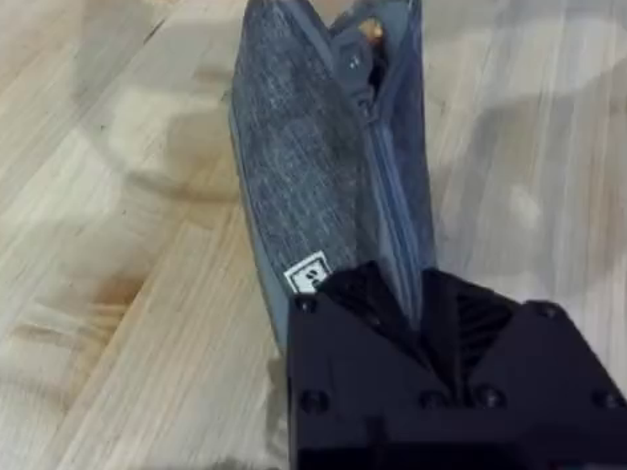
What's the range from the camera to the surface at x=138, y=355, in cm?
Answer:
23.0
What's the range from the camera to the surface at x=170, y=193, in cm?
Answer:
27.7
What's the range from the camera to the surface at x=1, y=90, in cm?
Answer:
29.7
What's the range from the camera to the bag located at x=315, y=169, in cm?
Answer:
22.2
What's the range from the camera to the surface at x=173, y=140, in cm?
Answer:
29.6
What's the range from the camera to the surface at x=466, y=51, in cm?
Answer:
37.2
